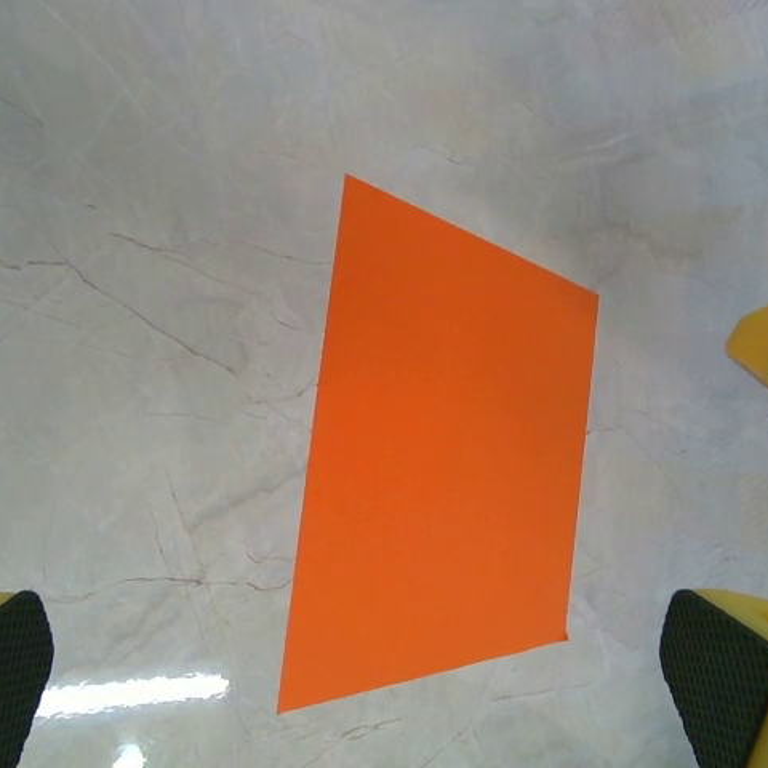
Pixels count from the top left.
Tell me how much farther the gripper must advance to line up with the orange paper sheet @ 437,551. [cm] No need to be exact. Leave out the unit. 15
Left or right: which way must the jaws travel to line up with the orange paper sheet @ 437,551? right
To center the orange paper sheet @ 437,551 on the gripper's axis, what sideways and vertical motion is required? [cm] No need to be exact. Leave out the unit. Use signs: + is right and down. [4, 11]
